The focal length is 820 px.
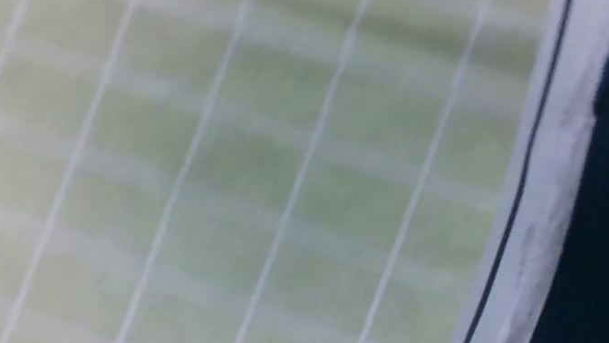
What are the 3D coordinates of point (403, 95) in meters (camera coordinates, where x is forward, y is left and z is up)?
(0.344, -0.041, 0.032)

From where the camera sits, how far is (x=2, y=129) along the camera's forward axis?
37.4cm

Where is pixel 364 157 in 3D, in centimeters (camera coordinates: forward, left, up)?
(34.3, -2.5, 0.6)

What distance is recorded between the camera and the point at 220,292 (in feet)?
1.14

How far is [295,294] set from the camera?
0.34 meters

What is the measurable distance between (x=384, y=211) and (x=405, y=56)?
0.216 feet

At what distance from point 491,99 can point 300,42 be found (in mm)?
84

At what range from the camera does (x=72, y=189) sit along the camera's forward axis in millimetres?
363

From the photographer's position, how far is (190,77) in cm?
36.1

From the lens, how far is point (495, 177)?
0.33 meters

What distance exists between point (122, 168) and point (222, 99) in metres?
0.05

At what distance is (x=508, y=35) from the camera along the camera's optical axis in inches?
13.33

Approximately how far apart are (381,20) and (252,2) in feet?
0.19

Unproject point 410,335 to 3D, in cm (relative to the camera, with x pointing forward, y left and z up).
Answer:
(32.9, -4.3, -6.6)

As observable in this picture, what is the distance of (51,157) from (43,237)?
0.04 metres

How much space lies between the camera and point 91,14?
0.37m

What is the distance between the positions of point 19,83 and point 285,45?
4.81 inches

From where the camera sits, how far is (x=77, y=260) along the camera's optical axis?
358mm
